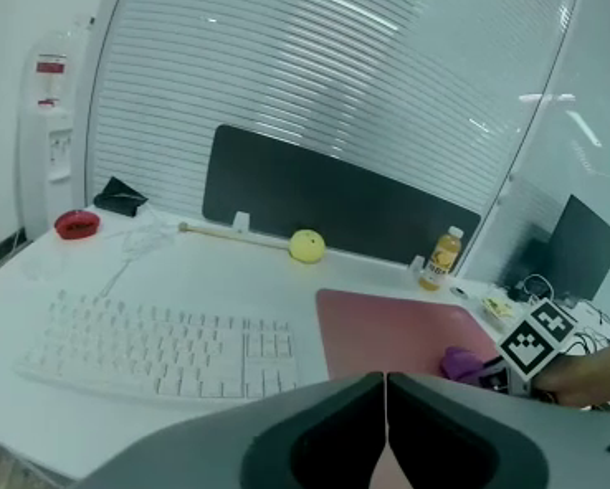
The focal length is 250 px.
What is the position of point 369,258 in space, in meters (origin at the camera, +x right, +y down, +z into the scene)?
(0.188, 0.042, 0.722)

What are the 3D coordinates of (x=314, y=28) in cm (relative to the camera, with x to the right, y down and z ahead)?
(-1.1, -49.6, 49.0)

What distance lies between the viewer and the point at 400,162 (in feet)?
2.059

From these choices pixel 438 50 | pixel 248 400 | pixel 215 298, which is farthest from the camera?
pixel 438 50

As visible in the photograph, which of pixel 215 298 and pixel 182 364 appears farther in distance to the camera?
pixel 215 298

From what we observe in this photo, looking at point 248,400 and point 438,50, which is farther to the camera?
point 438,50

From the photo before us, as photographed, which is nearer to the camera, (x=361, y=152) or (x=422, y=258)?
(x=361, y=152)

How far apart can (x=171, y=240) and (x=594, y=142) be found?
151.2cm

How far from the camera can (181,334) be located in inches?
12.37

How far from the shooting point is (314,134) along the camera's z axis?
0.599 meters

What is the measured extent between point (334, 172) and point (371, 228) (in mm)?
188

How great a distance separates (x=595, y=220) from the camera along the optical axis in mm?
531

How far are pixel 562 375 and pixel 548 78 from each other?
0.927 m

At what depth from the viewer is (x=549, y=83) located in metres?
0.482

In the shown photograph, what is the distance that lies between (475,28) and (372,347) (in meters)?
0.852

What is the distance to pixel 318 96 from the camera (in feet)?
1.835

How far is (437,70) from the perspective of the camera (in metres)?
0.518

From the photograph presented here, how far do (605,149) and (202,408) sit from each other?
1.563m

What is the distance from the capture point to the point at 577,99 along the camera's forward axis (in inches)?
19.18

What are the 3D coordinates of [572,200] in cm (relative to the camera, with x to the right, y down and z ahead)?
(86.9, -16.5, 51.7)

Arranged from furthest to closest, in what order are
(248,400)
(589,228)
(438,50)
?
(589,228) → (438,50) → (248,400)

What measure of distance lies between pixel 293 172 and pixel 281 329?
1.266 ft

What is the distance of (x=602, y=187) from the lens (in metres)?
0.625
